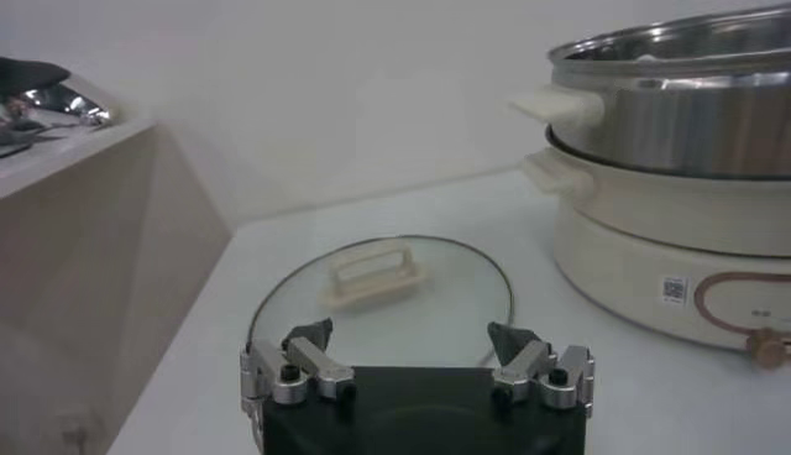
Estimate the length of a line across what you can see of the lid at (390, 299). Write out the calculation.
Real size ≈ 28.3 cm
Opposite edges: (265, 298), (512, 301)
Size in pixels = √((512 − 265)² + (301 − 298)²) = 247 px
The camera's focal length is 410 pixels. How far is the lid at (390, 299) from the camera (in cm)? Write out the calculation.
Distance = focal length × real size ÷ size in pixels = 410 × 28.3 ÷ 247 = 47.0 cm
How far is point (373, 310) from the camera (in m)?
0.435
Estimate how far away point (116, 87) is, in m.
0.595
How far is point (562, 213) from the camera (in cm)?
40.2
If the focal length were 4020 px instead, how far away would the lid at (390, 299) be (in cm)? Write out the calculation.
Distance = focal length × real size ÷ size in pixels = 4020 × 28.3 ÷ 247 = 460.6 cm
